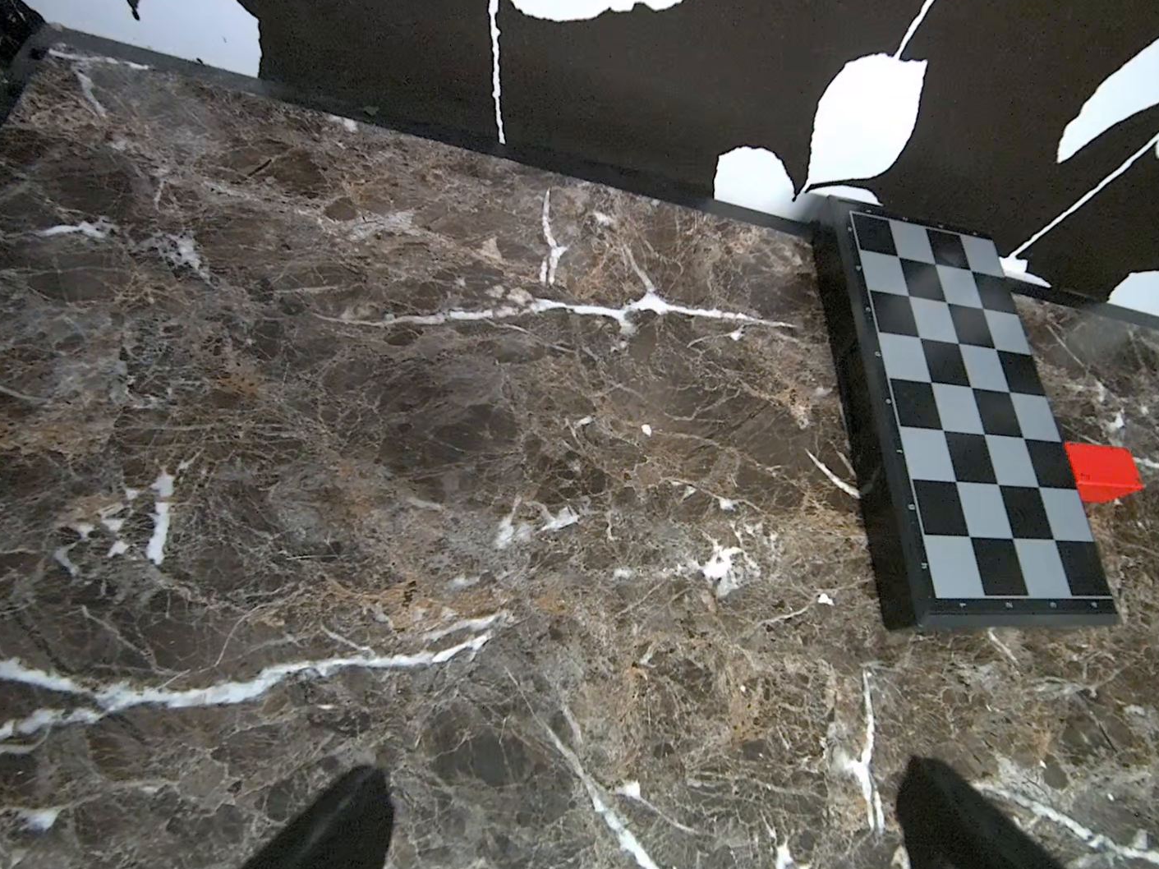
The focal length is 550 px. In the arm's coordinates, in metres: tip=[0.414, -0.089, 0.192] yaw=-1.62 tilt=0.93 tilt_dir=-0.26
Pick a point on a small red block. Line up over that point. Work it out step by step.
Small red block: pixel (1104, 467)
Where the gripper would land: (534, 763)
Offset right in the image ≈ 0.363 m
Offset up in the image ≈ 0.163 m
Image right, in the arm's axes = (cos(yaw), sin(yaw)) = (cos(-1.62), sin(-1.62)) = (-0.049, -0.999)
Image up, in the arm's axes = (-sin(yaw), cos(yaw)) = (0.999, -0.049)
Move = offset right × image right + offset up × image up = 0.363 × (-0.049, -0.999) + 0.163 × (0.999, -0.049) = (0.145, -0.371) m
Target = tip + move = (0.414, -0.089) + (0.145, -0.371) = (0.559, -0.460) m
Distance to move = √(0.145² + (-0.371)²) = 0.398 m
Already lined up (within 0.02 m)? 0.398 ≥ 0.02, so no
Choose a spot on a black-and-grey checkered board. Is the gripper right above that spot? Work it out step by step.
Black-and-grey checkered board: pixel (1000, 512)
Where the gripper would land: (534, 763)
Offset right in the image ≈ 0.263 m
Offset up in the image ≈ 0.124 m
Image right, in the arm's axes = (cos(yaw), sin(yaw)) = (cos(-1.62), sin(-1.62)) = (-0.049, -0.999)
Image up, in the arm's axes = (-sin(yaw), cos(yaw)) = (0.999, -0.049)
Move = offset right × image right + offset up × image up = 0.263 × (-0.049, -0.999) + 0.124 × (0.999, -0.049) = (0.111, -0.269) m
Target = tip + move = (0.414, -0.089) + (0.111, -0.269) = (0.525, -0.358) m
Distance to move = √(0.111² + (-0.269)²) = 0.291 m
Lined up (within 0.02 m)? 0.291 ≥ 0.02, so no
